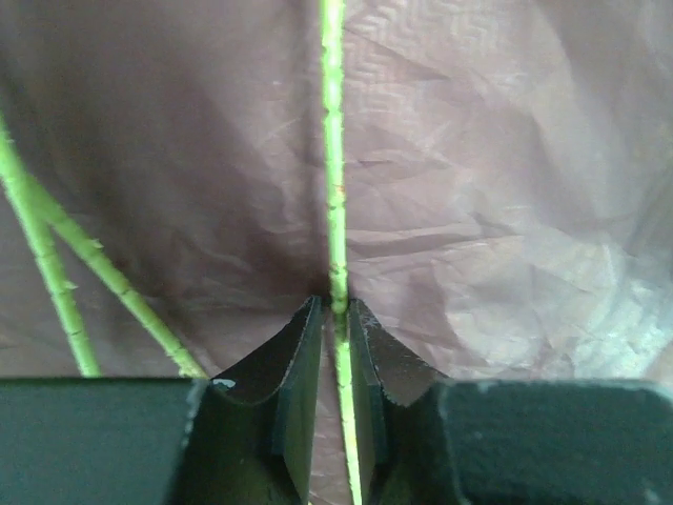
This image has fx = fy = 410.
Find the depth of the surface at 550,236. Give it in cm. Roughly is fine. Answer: Around 15 cm.
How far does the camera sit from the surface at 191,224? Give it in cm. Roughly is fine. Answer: Around 12 cm.
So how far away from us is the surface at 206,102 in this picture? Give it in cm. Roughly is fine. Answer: Around 11 cm.
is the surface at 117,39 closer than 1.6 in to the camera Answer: No.
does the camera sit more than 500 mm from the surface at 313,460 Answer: No.
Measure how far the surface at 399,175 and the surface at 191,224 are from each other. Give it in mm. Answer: Around 65 mm.
